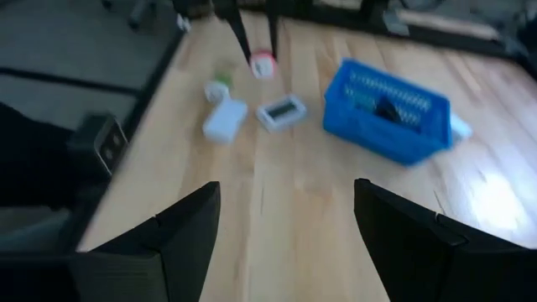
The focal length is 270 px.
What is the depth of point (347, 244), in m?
0.270
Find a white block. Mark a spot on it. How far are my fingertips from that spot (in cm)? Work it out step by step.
Where the fingertips would meet: pixel (293, 195), depth ≈ 10.9 cm
White block: pixel (222, 124), depth ≈ 32.6 cm
Ahead = object depth - fingertip depth = 32.6 - 10.9 = 21.7 cm
Right of the fingertips ≈ -6.4 cm
Down from the fingertips ≈ -4.7 cm
Total distance = √(ahead² + right² + down²) = √(21.7² + (-6.4)² + (-4.7)²) = 23.1 cm
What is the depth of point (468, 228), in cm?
6.6
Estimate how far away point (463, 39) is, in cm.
62.9
